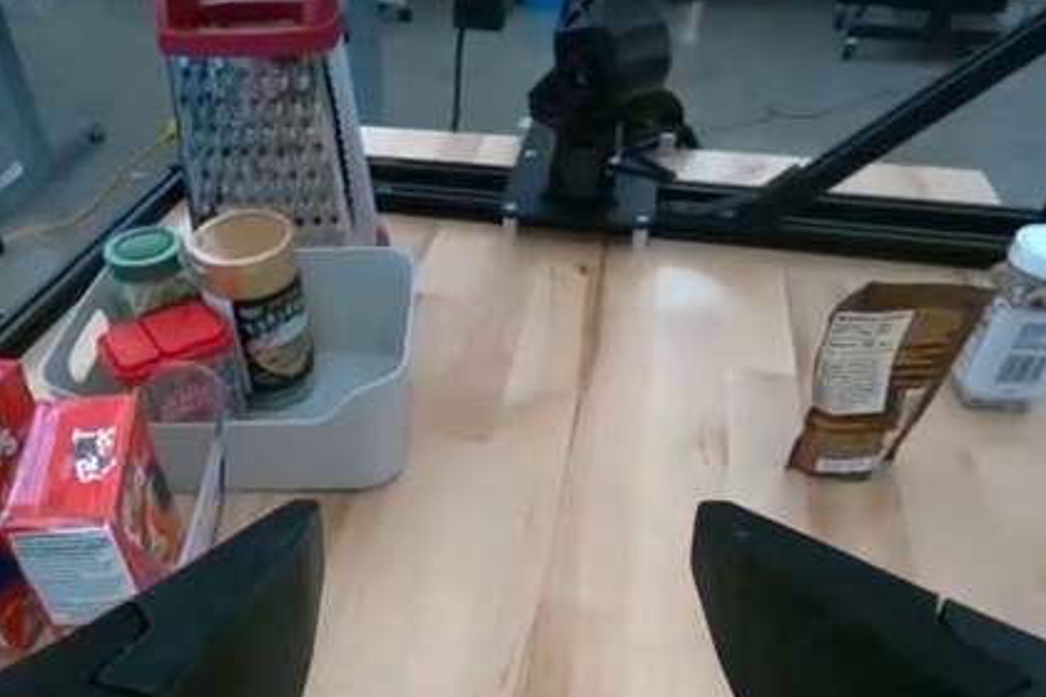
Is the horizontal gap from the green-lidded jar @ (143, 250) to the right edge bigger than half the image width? Yes
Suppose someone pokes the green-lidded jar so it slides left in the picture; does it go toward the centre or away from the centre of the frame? Away from the centre
